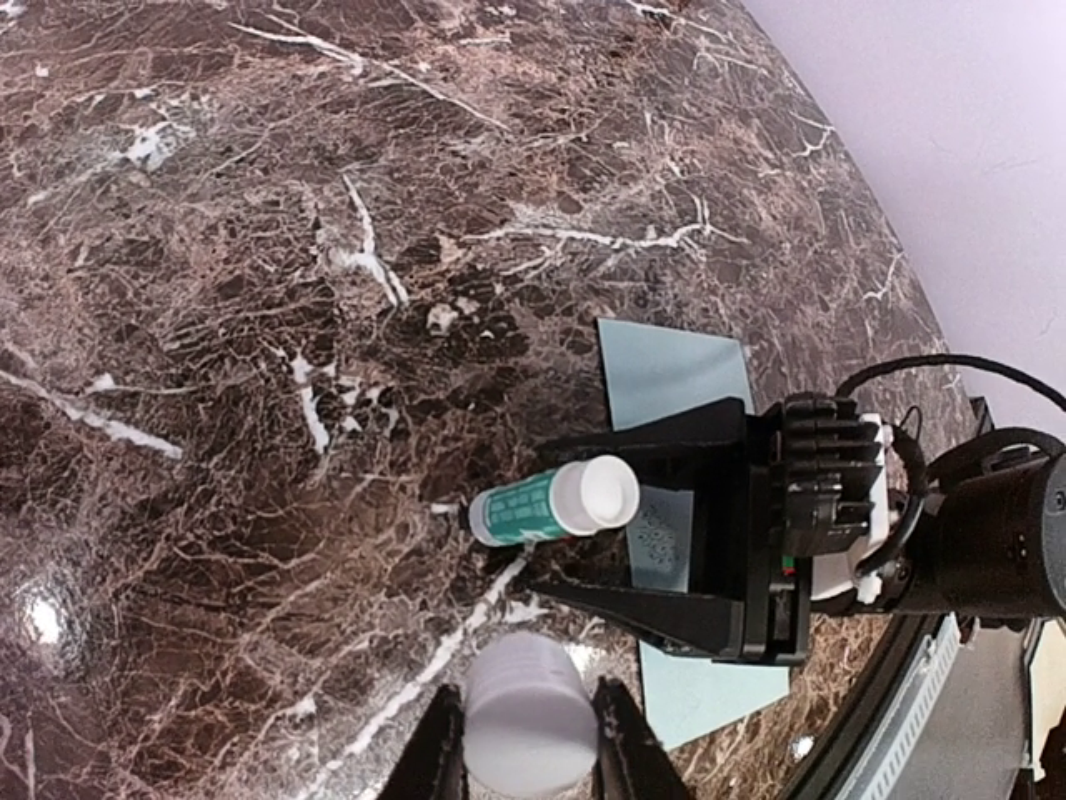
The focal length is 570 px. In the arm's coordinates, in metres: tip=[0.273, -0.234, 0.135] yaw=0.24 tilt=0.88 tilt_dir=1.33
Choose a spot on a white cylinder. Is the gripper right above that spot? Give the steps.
White cylinder: pixel (530, 740)
Spot straight below the gripper: (532, 706)
Gap right in the picture ≈ -0.006 m
Gap up in the picture ≈ -0.004 m
Picture right, in the arm's axes = (cos(yaw), sin(yaw)) = (cos(0.24), sin(0.24)) = (0.971, 0.238)
Picture up, in the arm's axes = (-sin(yaw), cos(yaw)) = (-0.238, 0.971)
Move = gap right × picture right + gap up × picture up = -0.006 × (0.971, 0.238) + (-0.004) × (-0.238, 0.971) = (-0.005, -0.005) m
Goal = tip + move = (0.273, -0.234) + (-0.005, -0.005) = (0.268, -0.239) m
Length of the move = √((-0.005)² + (-0.005)²) = 0.007 m
Lined up (within 0.02 m)? 0.007 < 0.02, so yes
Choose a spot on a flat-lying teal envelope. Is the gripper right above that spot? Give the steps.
Flat-lying teal envelope: pixel (660, 370)
Spot straight below the gripper: (532, 706)
Gap right in the picture ≈ 0.146 m
Gap up in the picture ≈ 0.134 m
Picture right, in the arm's axes = (cos(yaw), sin(yaw)) = (cos(0.24), sin(0.24)) = (0.971, 0.238)
Picture up, in the arm's axes = (-sin(yaw), cos(yaw)) = (-0.238, 0.971)
Move = gap right × picture right + gap up × picture up = 0.146 × (0.971, 0.238) + 0.134 × (-0.238, 0.971) = (0.110, 0.165) m
Goal = tip + move = (0.273, -0.234) + (0.110, 0.165) = (0.383, -0.069) m
Length of the move = √(0.110² + 0.165²) = 0.198 m
Lined up (within 0.02 m)? 0.198 ≥ 0.02, so no
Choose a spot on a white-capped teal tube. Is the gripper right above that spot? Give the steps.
White-capped teal tube: pixel (583, 499)
Spot straight below the gripper: (532, 706)
Gap right in the picture ≈ 0.043 m
Gap up in the picture ≈ 0.048 m
Picture right, in the arm's axes = (cos(yaw), sin(yaw)) = (cos(0.24), sin(0.24)) = (0.971, 0.238)
Picture up, in the arm's axes = (-sin(yaw), cos(yaw)) = (-0.238, 0.971)
Move = gap right × picture right + gap up × picture up = 0.043 × (0.971, 0.238) + 0.048 × (-0.238, 0.971) = (0.030, 0.057) m
Goal = tip + move = (0.273, -0.234) + (0.030, 0.057) = (0.303, -0.177) m
Length of the move = √(0.030² + 0.057²) = 0.064 m
Lined up (within 0.02 m)? 0.064 ≥ 0.02, so no
